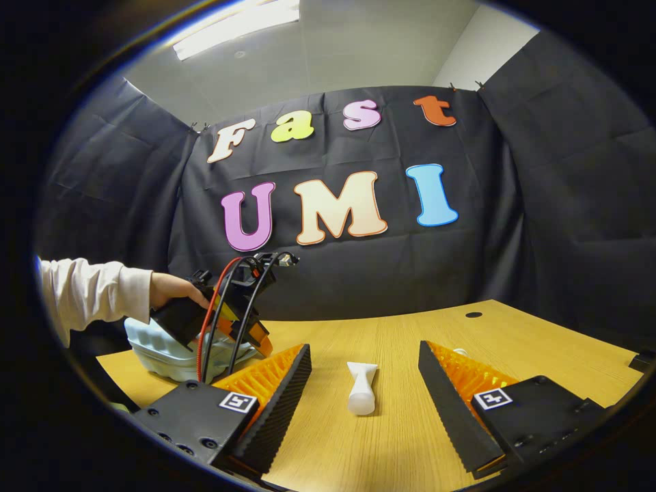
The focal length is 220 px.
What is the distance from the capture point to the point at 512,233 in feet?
2.39

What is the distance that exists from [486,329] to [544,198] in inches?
27.90

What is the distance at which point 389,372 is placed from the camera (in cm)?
35.4

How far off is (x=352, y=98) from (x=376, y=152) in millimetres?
538

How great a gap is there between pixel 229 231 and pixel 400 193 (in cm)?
81.8

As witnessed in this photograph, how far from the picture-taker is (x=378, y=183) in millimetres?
914

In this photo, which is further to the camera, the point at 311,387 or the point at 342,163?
the point at 342,163

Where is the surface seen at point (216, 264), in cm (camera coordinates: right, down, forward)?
(-55.1, 9.3, 95.7)

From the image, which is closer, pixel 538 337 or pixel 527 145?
pixel 538 337

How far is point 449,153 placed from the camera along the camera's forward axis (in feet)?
2.78

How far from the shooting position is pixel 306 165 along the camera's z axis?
0.99 m

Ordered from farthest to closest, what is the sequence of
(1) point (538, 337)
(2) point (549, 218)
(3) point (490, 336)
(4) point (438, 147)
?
(4) point (438, 147)
(2) point (549, 218)
(3) point (490, 336)
(1) point (538, 337)

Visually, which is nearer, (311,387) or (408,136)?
(311,387)

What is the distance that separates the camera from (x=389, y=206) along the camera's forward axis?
887mm

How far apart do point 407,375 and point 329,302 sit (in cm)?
57.7

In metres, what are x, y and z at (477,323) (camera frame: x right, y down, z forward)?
(0.439, 0.267, 0.497)

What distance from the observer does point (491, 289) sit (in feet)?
2.43

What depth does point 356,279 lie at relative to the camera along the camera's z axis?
87.3 centimetres

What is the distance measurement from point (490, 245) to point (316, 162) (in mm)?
928

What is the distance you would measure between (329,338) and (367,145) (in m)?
0.97

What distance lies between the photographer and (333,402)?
27.9 cm

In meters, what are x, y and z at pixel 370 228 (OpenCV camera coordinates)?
(0.174, -0.083, 0.891)

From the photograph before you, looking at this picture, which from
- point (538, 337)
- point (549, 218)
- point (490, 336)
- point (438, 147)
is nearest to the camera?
point (538, 337)
